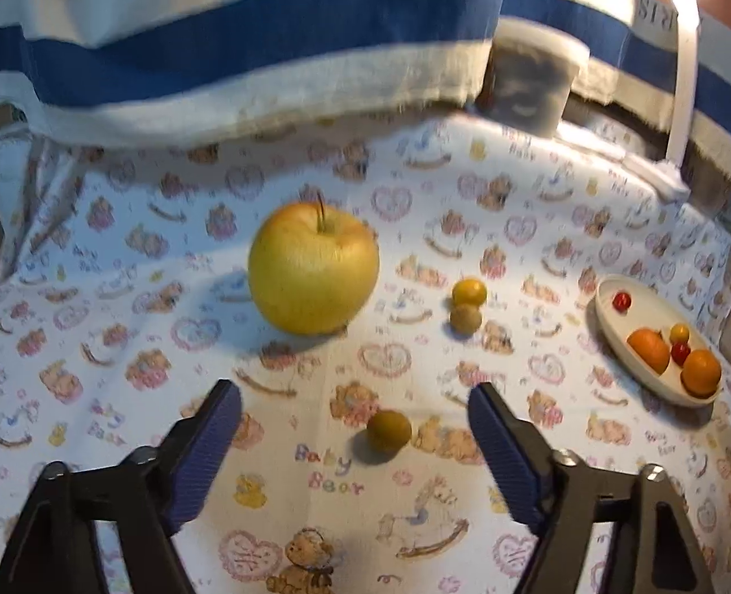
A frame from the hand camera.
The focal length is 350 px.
A string stretched from the point at <271, 308> to the point at <348, 148> would measure 149 mm.
A string stretched from the point at <503, 108> to the point at <129, 399> would measure 371 mm.
A string stretched from the point at <257, 381> to the point at <360, 569> would measure 122 mm.
The z-distance from the camera to the point at <433, 352> is 241 mm.
Between the point at <360, 569> and the point at <348, 148>, the one that comes first in depth is the point at <360, 569>.
From the camera's viewpoint, the closer of the point at <503, 108> and the point at <271, 308> is the point at <271, 308>.
